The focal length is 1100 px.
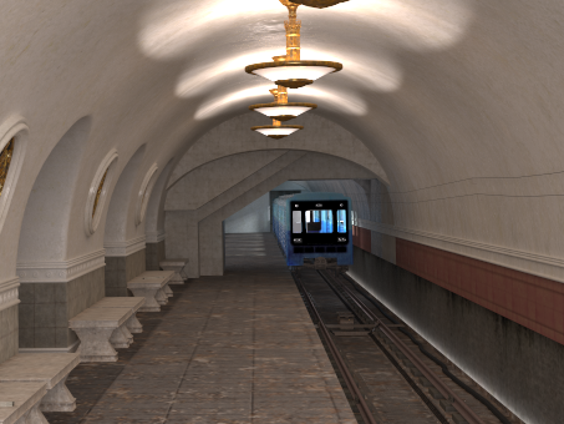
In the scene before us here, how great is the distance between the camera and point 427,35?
11.9 meters

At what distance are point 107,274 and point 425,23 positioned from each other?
373 inches

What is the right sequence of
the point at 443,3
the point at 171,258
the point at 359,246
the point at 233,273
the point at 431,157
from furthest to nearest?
the point at 359,246 → the point at 233,273 → the point at 171,258 → the point at 431,157 → the point at 443,3

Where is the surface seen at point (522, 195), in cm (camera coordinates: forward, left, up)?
(1349, -286, 21)

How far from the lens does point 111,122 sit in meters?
13.3

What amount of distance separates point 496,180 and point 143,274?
343 inches

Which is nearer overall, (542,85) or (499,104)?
(542,85)

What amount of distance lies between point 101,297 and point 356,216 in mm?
21299

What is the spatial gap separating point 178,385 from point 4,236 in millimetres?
2761

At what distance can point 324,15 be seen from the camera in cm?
1253

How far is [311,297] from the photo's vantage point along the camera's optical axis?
33.3 metres

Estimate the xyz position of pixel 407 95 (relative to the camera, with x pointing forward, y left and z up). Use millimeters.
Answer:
(16247, -1827, 1703)

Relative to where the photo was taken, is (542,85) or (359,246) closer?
(542,85)

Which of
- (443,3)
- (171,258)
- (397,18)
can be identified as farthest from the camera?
(171,258)

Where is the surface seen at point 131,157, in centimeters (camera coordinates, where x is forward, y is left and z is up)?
(1846, 254, 91)

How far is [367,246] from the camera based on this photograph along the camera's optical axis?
1316 inches

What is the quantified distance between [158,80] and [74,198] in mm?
1885

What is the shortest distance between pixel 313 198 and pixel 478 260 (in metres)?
20.0

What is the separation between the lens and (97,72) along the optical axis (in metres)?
10.5

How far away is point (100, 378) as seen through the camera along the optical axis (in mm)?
12054

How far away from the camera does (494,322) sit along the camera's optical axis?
16.3m

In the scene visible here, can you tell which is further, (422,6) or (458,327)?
(458,327)

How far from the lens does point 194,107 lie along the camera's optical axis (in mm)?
19306
